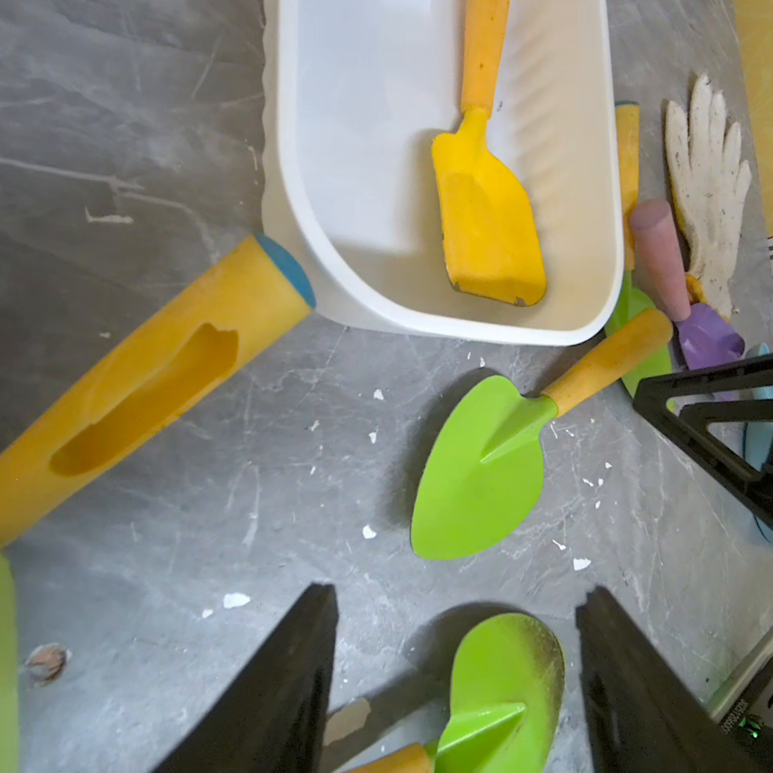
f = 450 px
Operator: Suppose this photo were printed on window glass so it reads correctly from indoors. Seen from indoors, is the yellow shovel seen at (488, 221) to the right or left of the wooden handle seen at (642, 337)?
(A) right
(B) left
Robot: (B) left
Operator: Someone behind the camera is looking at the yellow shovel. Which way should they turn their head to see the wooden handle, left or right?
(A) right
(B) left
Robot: (A) right
